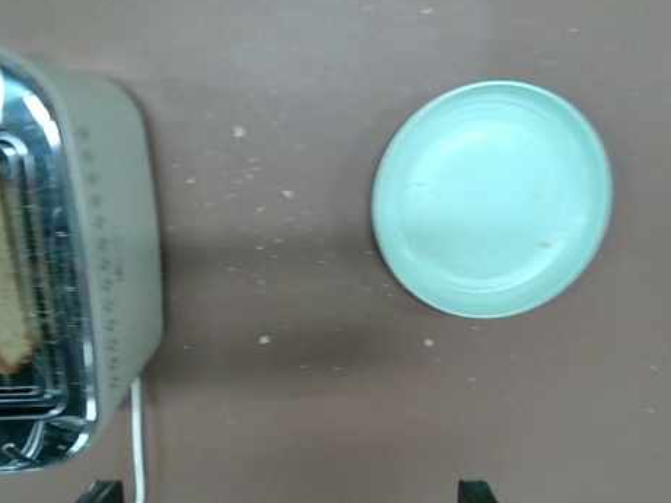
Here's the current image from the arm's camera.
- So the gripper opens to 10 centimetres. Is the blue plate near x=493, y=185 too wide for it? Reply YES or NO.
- YES.
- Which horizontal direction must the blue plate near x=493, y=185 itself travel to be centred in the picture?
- Left.
